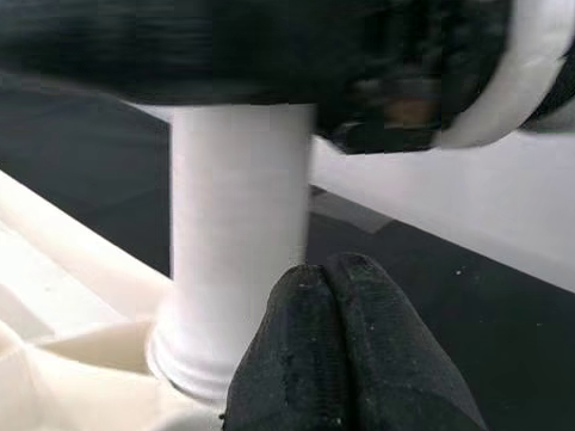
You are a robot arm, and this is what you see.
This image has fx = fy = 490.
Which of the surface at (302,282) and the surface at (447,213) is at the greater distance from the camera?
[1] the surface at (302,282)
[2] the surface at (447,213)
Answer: [2] the surface at (447,213)
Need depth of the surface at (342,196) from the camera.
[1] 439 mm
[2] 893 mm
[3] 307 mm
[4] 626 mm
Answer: [1] 439 mm
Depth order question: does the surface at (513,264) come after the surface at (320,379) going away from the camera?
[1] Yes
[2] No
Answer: [1] Yes
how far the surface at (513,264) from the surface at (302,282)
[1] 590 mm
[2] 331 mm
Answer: [2] 331 mm
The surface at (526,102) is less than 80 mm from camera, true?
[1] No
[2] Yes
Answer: [1] No
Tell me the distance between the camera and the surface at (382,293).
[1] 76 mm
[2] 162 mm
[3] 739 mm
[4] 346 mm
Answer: [1] 76 mm
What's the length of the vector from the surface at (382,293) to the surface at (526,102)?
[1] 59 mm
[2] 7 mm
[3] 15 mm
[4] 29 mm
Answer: [1] 59 mm
